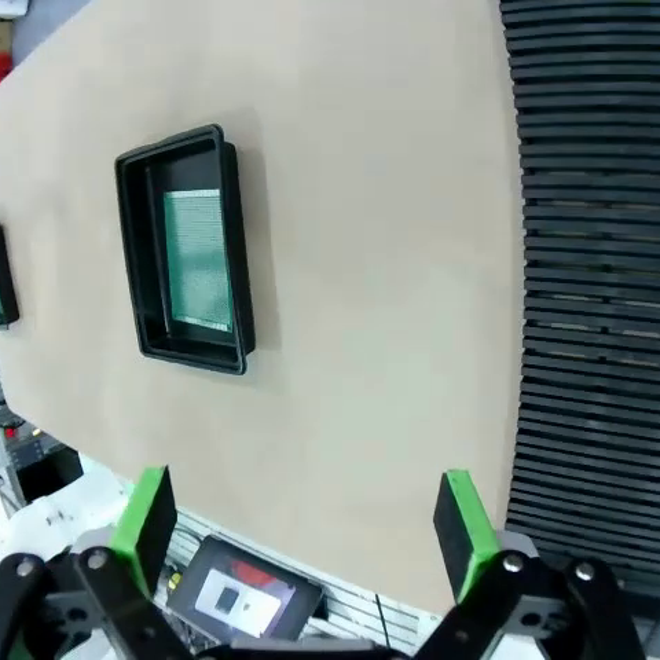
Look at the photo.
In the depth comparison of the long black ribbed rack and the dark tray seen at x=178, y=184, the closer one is the long black ribbed rack.
